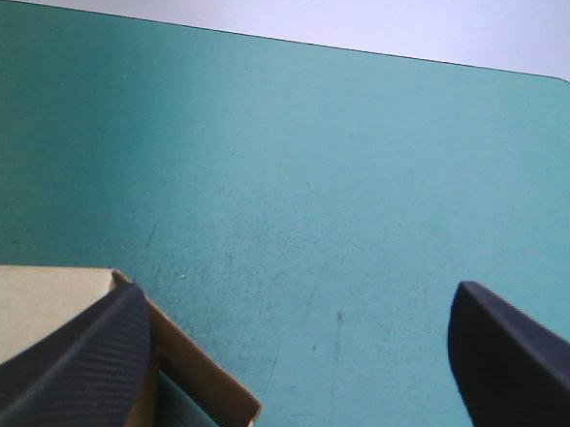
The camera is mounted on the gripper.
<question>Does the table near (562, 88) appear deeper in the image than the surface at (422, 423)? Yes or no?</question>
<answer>Yes</answer>
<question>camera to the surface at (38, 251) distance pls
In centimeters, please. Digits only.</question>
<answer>44.6</answer>
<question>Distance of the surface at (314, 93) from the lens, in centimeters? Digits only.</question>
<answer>58.2</answer>
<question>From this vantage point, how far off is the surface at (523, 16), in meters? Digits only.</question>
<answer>0.703</answer>
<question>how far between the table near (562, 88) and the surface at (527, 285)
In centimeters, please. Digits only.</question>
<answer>30.7</answer>
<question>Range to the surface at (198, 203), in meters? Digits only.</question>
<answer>0.490</answer>
